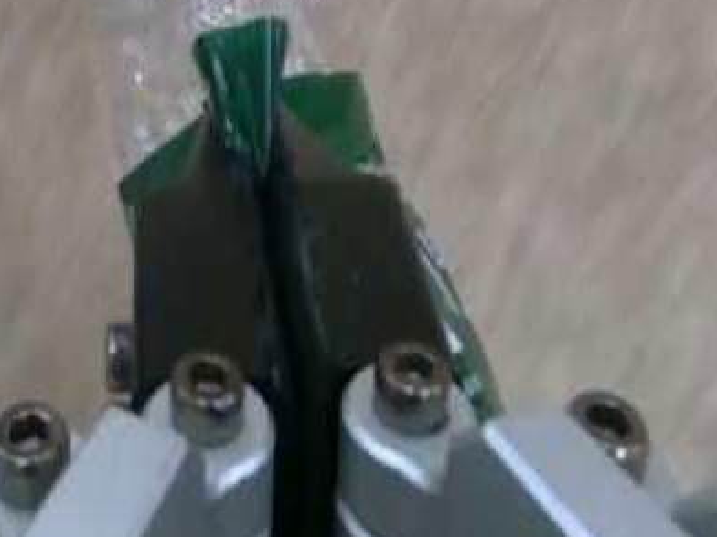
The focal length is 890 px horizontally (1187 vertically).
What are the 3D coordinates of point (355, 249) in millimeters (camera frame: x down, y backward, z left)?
(-2, -107, 1)

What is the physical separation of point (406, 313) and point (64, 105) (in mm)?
172

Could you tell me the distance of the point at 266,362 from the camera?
9.4 cm

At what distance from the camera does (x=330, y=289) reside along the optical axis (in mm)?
102

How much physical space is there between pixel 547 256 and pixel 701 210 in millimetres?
52

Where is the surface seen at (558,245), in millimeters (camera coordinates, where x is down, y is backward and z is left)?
(-6, -268, -54)

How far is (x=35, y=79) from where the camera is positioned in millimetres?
244

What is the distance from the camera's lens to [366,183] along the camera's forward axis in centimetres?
11.6

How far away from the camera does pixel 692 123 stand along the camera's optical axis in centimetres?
29.9

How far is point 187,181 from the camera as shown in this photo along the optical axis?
114mm

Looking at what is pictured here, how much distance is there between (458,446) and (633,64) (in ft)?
0.79

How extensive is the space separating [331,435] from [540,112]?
0.669ft

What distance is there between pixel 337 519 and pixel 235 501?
15mm

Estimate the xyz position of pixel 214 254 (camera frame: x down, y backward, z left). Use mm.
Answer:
(-1, -105, 17)

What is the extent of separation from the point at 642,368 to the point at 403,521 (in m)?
0.18

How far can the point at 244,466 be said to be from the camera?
0.09 m

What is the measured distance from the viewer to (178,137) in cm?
12.6

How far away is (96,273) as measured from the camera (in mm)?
223
